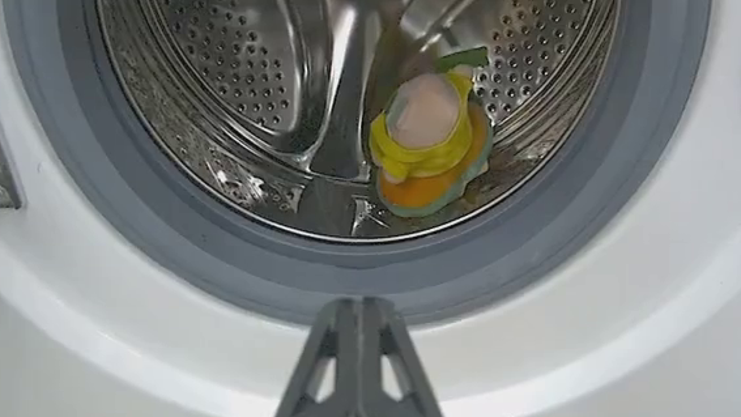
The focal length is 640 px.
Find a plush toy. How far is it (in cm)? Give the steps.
Pixel: (426, 143)
Edge pixels: (369, 136), (488, 130)
Span in the image = √((488 − 369)² + (136 − 130)²) = 119 px
Actual span ≈ 12.2 cm
Depth = focal length × actual span / span in the image = 640 × 12.2 / 119 = 65.6 cm
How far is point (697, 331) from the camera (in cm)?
37.0
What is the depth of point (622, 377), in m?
0.393
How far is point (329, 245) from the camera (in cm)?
46.6
